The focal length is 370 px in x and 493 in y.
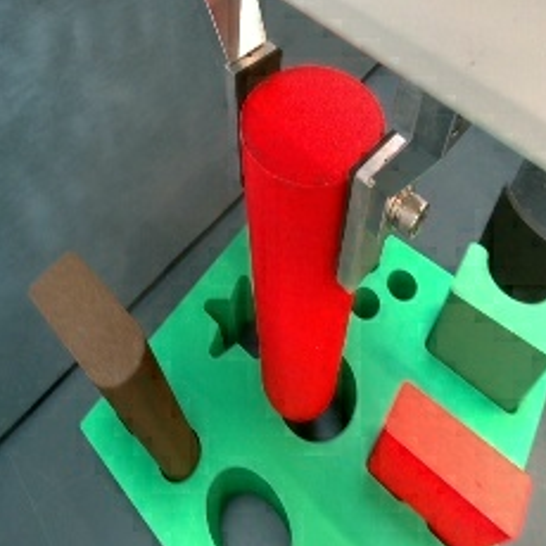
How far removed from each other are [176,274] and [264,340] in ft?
0.63

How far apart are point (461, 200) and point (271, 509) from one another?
296mm

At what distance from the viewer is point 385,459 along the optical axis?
0.631ft

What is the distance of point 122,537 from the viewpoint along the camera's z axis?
0.25 m

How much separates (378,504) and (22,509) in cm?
24.9

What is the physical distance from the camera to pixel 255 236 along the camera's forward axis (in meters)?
0.14

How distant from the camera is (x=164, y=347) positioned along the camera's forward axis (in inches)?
10.36

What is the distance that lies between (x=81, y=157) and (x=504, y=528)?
1.128 feet

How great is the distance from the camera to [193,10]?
1.200 ft

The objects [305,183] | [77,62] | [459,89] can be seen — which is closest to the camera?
[459,89]

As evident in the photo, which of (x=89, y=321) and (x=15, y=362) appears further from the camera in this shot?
(x=15, y=362)

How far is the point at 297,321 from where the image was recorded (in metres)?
0.16

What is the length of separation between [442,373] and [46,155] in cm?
32.5

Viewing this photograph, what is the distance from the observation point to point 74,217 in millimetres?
314

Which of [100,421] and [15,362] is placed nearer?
[100,421]

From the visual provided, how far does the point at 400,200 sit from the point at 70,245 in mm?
291

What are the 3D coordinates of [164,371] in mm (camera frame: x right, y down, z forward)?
(-74, 51, 255)

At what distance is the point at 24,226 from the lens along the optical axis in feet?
0.97

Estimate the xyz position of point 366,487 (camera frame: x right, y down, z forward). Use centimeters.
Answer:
(5.5, 9.4, 21.2)

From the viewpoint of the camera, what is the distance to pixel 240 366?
0.831ft

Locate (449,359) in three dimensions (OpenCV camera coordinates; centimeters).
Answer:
(11.6, 4.3, 24.1)

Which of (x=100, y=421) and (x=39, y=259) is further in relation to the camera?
(x=39, y=259)

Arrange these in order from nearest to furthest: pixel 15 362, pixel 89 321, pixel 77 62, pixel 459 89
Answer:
1. pixel 459 89
2. pixel 89 321
3. pixel 15 362
4. pixel 77 62
